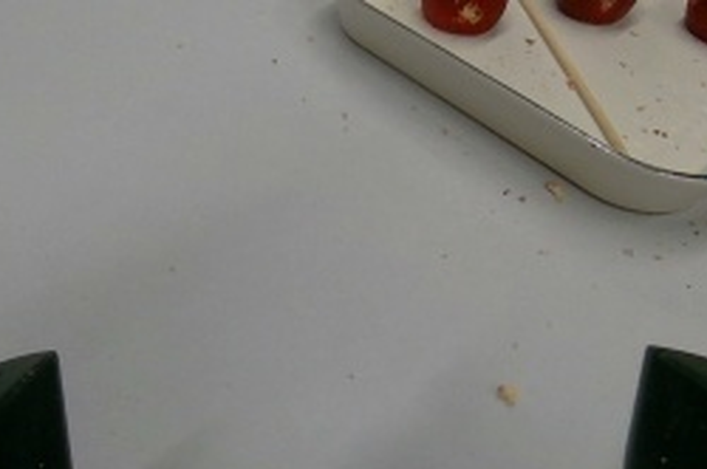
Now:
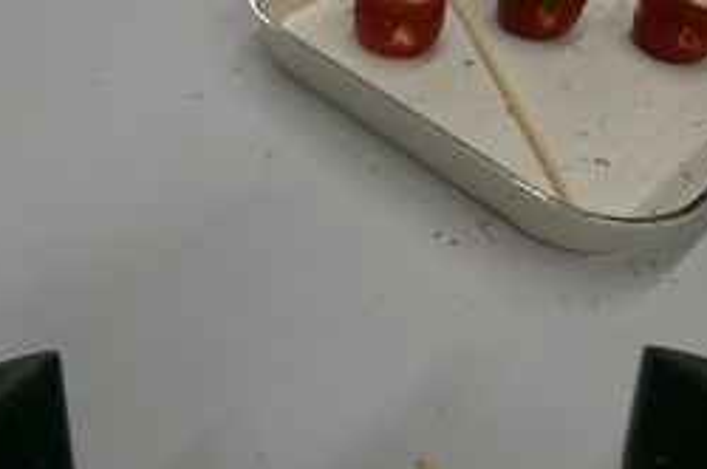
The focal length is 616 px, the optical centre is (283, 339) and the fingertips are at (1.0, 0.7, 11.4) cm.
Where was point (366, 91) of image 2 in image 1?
[437, 54]
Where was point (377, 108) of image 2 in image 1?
[447, 71]
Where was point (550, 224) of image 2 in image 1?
[614, 183]
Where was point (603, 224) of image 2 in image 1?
[667, 179]
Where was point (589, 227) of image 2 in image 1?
[653, 182]
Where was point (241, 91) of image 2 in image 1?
[314, 60]
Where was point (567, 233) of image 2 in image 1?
[630, 191]
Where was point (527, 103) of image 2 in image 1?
[587, 78]
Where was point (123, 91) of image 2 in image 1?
[202, 55]
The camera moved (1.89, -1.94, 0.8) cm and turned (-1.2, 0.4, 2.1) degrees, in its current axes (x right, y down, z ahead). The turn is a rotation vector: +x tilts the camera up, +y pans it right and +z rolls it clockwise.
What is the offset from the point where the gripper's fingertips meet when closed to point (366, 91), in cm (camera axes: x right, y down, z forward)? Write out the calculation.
Same point in image 1: (437, 54)
Lens distortion: small
Without the rotation = (437, 54) rotated by (1.2, -0.4, -2.1) degrees = (423, 33)
Parallax in y = 33 − 91 = -58 px
Pixels from centre = 33 − 339 = -306 px
Depth = (focal length × move down − pixels from centre × move ahead) / parallax = (616 × (-1.94) − (-306) × 0.8) / (-58) = (-1195.04 − (-244.8)) / (-58) = -950.24 / (-58) = 16.4 cm
Right of the camera = (x − centre x) × depth / focal length = (366 − 283) × 16.4 / 616 = 2.2 cm
Down from the camera = (y − centre y) × depth / focal length = (91 − 339) × 16.4 / 616 = -6.6 cm
From the fingertips = (right, down, depth) − fingertips = (2.2, -6.6, 16.4) − (1.0, 0.7, 11.4) = (1.2, -7.3, 5.0) cm
Between the fingers? no
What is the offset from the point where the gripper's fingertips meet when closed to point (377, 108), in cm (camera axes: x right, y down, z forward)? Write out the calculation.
Same point in image 1: (447, 71)
Lens distortion: small
Without the rotation = (447, 71) rotated by (1.2, -0.4, -2.1) degrees = (434, 50)
Parallax in y = 50 − 108 = -58 px
Pixels from centre = 50 − 339 = -289 px
Depth = (focal length × move down − pixels from centre × move ahead) / parallax = (616 × (-1.94) − (-289) × 0.8) / (-58) = (-1195.04 − (-231.2)) / (-58) = -963.84 / (-58) = 16.6 cm
Right of the camera = (x − centre x) × depth / focal length = (377 − 283) × 16.6 / 616 = 2.5 cm
Down from the camera = (y − centre y) × depth / focal length = (108 − 339) × 16.6 / 616 = -6.2 cm
From the fingertips = (right, down, depth) − fingertips = (2.5, -6.2, 16.6) − (1.0, 0.7, 11.4) = (1.5, -6.9, 5.2) cm
Between the fingers? no
